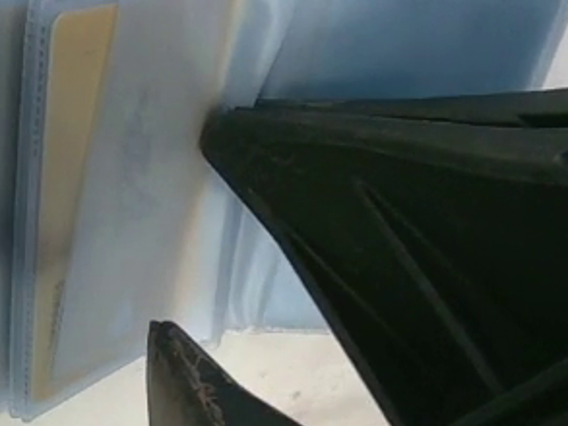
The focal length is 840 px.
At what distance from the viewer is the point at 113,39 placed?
15.6 cm

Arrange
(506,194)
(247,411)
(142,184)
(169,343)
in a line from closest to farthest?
(247,411), (169,343), (506,194), (142,184)

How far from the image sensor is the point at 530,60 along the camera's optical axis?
20.8 cm

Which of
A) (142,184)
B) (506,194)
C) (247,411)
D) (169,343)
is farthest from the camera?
(142,184)

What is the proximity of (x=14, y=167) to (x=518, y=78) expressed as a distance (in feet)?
0.388

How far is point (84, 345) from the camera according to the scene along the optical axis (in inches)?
7.34

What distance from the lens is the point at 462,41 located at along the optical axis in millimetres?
202

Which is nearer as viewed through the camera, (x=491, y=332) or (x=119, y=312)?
(x=491, y=332)

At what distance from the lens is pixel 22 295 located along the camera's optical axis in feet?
0.546

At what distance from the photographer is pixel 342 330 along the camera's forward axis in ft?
0.592

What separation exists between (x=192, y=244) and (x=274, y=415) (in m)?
0.108

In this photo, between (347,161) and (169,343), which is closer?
(169,343)

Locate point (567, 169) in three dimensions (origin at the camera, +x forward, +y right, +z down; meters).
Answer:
(0.145, 0.042, -0.007)

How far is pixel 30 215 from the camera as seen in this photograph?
15.8 cm

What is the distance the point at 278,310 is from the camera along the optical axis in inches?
8.89

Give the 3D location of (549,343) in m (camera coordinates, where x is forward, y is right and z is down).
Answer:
(0.163, 0.045, 0.023)

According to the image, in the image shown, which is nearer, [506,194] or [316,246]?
[506,194]

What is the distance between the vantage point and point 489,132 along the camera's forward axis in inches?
6.39

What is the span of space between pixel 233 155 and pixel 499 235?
0.189 feet

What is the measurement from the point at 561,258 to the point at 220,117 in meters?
0.074

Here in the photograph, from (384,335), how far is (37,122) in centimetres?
8.3

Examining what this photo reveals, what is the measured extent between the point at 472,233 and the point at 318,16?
2.30 inches

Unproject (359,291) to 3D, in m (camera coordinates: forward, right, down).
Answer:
(0.183, 0.014, 0.016)
